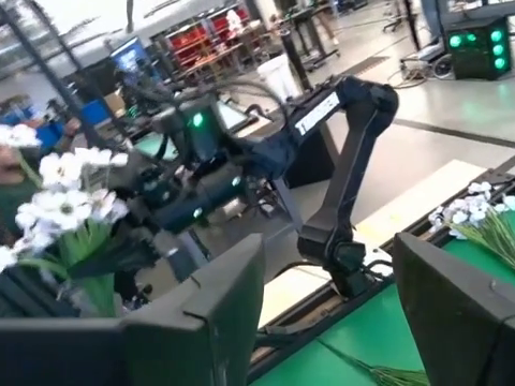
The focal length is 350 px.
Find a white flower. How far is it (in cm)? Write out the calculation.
Pixel: (60, 166)
Edges: (39, 171), (81, 171)
Span in pixels = 81 − 39 = 42 px
Physical span ≈ 4.0 cm
Distance = focal length × physical span ÷ span in pixels = 350 × 4.0 ÷ 42 = 33.3 cm
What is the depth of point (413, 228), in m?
0.68
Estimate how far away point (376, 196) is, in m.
2.33
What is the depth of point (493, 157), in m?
2.18
